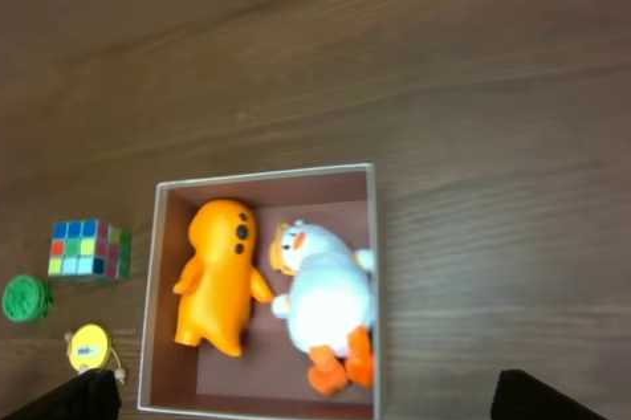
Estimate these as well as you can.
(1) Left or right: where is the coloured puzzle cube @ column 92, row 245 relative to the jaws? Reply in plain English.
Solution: The lateral correction needed for the coloured puzzle cube @ column 92, row 245 is to the left.
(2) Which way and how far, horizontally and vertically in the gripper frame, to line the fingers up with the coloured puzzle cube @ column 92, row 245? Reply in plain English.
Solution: The sideways and vertical offset from the gripper's axis to the coloured puzzle cube @ column 92, row 245 is 21.3 centimetres left and 11.9 centimetres down.
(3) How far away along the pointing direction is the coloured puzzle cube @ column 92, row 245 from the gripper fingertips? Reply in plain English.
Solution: For the fingertips to be even with the coloured puzzle cube @ column 92, row 245, the arm must advance 32.0 centimetres.
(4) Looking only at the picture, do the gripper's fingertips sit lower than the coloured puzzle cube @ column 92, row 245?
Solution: Yes.
